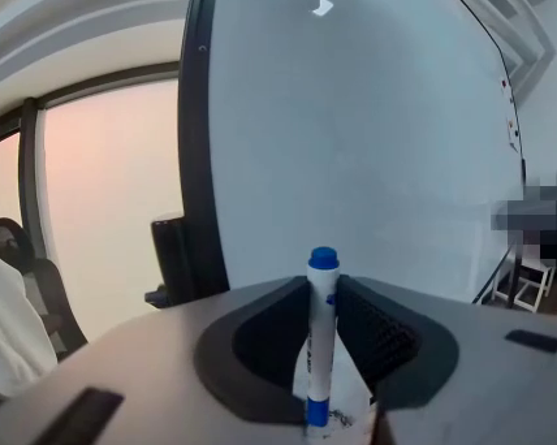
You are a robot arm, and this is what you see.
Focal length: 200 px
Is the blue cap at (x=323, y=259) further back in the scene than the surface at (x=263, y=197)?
No
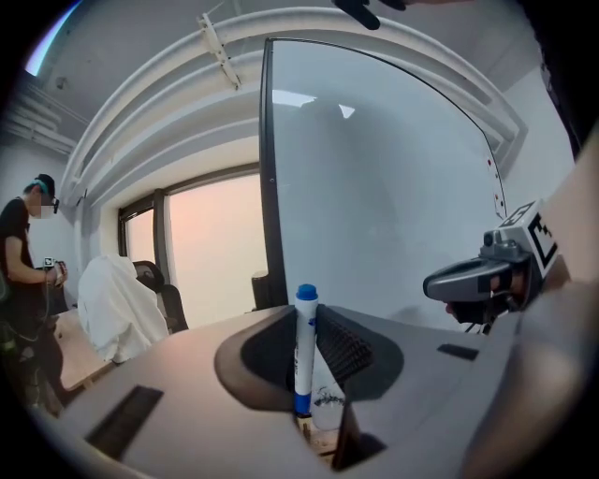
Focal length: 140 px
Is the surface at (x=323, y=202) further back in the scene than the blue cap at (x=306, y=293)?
Yes
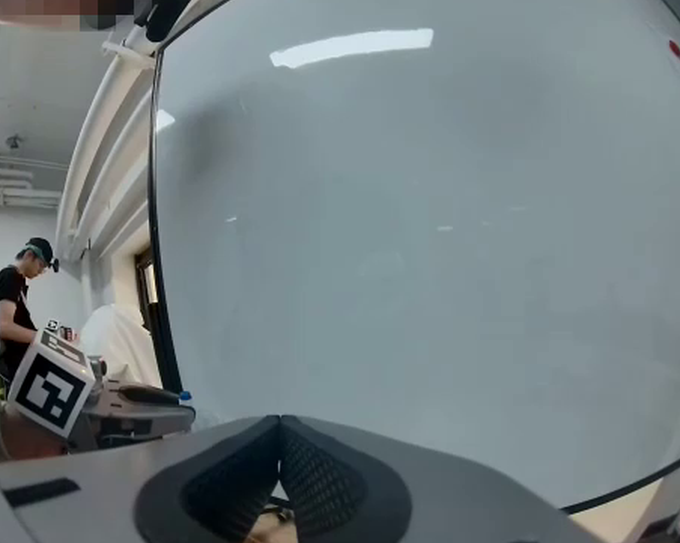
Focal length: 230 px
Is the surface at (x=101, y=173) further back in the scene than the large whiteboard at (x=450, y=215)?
Yes
